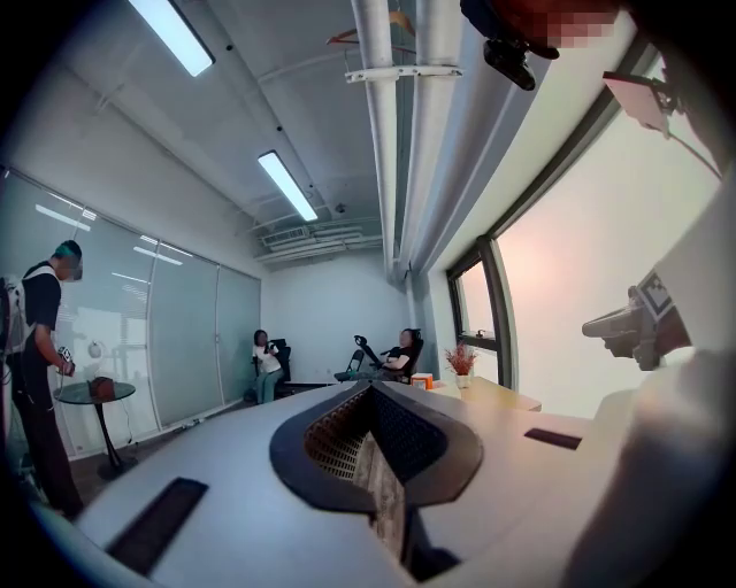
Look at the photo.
How far into the scene is point (220, 302), counting from the camera? Tell me briefly.
Answer: Roughly 238 cm from the viewpoint.
From the camera, how far is point (243, 167)? Answer in a sentence.
Answer: It's 180 cm away.
What's the distance from my viewpoint to point (461, 254)? Answer in a sentence.
Answer: The depth is 164 cm.
What's the depth to point (478, 356)? Tell me briefly.
Answer: Looks like 166 cm.
Please tell me the depth of point (481, 219) as seen from the camera. Tell me briefly.
Answer: Roughly 101 cm from the viewpoint.
Let me know the depth of point (239, 275). Tell me briefly.
Answer: Maybe 287 cm.
